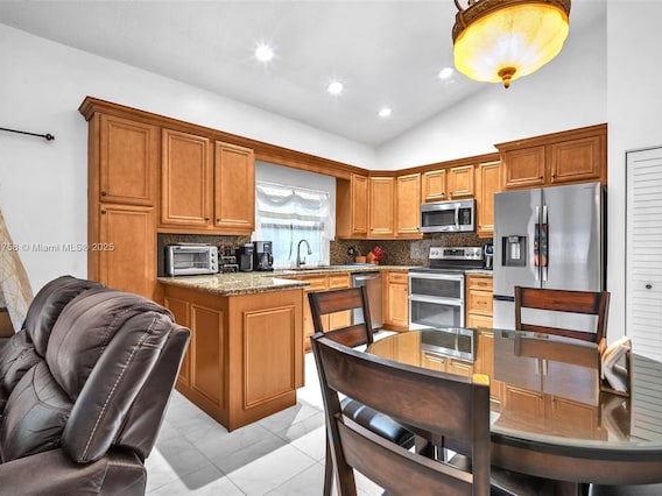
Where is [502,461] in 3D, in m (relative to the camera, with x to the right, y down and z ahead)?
(0.42, 0.52, 0.82)

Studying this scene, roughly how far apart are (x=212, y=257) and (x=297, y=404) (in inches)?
64.1

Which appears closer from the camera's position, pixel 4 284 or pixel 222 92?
pixel 4 284

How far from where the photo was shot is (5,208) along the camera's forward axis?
8.58ft

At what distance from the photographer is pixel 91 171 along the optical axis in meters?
2.85

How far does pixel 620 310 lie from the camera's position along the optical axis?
2913 millimetres

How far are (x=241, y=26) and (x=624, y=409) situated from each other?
3445 millimetres

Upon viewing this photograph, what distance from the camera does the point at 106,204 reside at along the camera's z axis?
8.95 ft

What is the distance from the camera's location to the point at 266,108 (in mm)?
4126

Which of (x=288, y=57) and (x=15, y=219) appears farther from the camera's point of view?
(x=288, y=57)

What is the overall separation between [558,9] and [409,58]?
265cm

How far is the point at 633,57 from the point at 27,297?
5232 mm

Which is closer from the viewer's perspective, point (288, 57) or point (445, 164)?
point (288, 57)

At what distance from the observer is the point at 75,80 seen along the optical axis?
287 centimetres

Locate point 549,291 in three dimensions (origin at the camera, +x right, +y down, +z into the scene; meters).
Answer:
(1.25, 0.25, 1.93)

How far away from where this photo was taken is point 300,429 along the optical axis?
2304mm

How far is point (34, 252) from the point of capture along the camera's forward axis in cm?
274

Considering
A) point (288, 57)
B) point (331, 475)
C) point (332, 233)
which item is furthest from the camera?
point (332, 233)

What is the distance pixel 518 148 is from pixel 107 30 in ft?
13.1

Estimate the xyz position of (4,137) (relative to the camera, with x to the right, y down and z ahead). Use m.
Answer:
(-2.44, -0.82, 2.61)

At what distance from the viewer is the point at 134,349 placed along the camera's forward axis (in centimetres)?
106

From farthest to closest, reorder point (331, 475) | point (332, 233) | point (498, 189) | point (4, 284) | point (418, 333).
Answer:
point (332, 233) → point (498, 189) → point (4, 284) → point (418, 333) → point (331, 475)

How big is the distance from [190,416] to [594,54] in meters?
5.20
